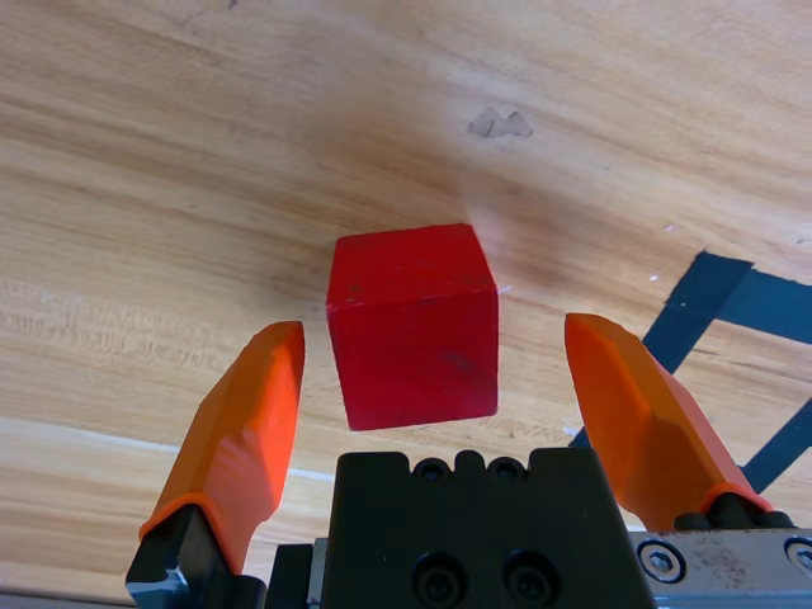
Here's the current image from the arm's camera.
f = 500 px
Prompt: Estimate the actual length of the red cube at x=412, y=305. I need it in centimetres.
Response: Roughly 5.4 cm at its longest.

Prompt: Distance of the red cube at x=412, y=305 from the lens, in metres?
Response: Its depth is about 0.111 m.

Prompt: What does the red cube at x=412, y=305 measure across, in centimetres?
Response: Maybe 3.8 cm.

